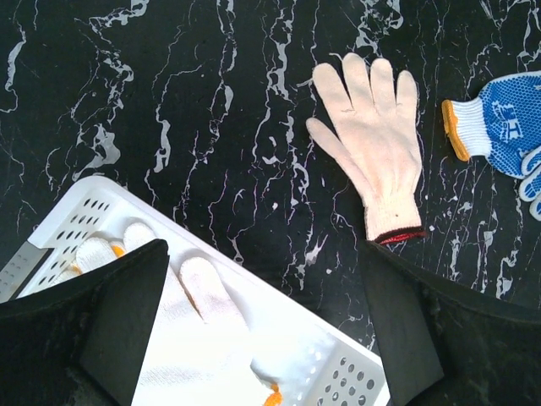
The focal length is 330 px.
Q1. In the direction the gripper is pointing, how far off is the white basket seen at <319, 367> (cm)?
A1. 0.9 centimetres.

Q2. Could you work out how far sideways the hand has to go to line up with the white basket (cm)?
A2. 5.7 centimetres to the right.

Q3. I'm aiming for the glove seen at <374, 148>: left or right from here?
A3. Right.

Q4. What's the forward offset of the glove seen at <374, 148> from the fingertips along the tool axis (cm)?
A4. 19.7 centimetres.

